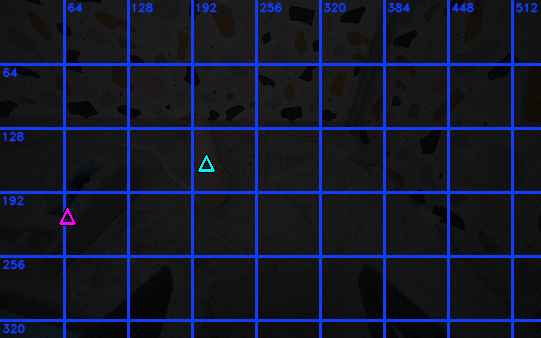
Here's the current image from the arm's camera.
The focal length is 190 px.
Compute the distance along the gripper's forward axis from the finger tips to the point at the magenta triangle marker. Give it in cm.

About 8.6 cm.

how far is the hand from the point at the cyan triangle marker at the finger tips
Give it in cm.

17.4 cm away.

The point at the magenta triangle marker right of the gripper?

no

